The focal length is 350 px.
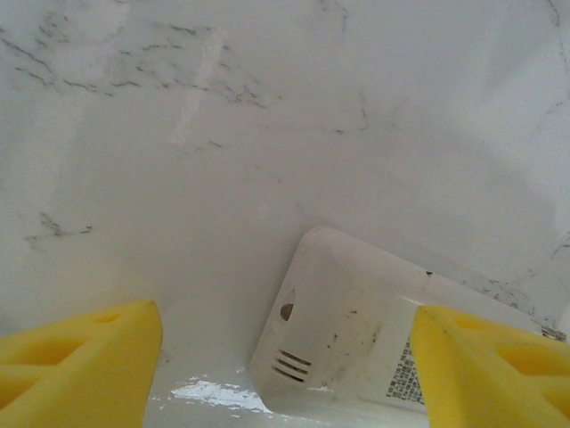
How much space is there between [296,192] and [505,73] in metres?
0.097

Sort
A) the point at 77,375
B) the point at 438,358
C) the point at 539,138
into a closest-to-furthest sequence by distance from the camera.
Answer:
the point at 77,375 → the point at 438,358 → the point at 539,138

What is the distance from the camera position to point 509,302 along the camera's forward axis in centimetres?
14.4

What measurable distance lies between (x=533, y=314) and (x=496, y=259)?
35mm

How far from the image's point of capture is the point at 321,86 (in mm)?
107

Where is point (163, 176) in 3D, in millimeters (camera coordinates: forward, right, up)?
(94, -32, 10)

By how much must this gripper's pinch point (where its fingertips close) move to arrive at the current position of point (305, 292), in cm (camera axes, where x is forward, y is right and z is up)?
(0.3, 0.5, 0.7)

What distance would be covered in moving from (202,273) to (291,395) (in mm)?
42

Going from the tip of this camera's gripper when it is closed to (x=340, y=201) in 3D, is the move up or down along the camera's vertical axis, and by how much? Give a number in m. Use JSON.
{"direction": "up", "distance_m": 0.033}

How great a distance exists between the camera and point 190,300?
99 millimetres

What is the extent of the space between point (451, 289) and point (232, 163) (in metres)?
0.079

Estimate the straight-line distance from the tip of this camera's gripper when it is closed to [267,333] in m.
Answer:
0.011

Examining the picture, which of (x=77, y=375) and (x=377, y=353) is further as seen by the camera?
(x=377, y=353)

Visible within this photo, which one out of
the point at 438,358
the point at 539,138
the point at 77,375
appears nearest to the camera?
the point at 77,375

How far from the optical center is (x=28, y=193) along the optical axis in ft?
0.275

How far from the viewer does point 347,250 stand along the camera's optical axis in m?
0.101

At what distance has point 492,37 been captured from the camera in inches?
5.08

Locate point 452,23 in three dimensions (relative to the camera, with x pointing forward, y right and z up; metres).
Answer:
(0.122, 0.060, 0.067)

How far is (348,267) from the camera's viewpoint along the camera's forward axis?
99 mm

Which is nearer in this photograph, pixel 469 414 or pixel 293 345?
pixel 469 414

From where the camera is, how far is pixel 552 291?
15.2 centimetres

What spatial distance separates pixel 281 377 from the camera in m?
0.095

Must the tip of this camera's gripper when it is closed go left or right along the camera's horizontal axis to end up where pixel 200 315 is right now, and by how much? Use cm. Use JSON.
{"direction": "left", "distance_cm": 2.5}

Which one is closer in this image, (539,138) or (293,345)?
(293,345)

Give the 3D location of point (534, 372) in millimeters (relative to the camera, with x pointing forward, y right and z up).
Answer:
(69, 50, -32)

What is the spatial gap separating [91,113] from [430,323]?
9.9 cm

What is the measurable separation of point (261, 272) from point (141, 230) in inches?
1.43
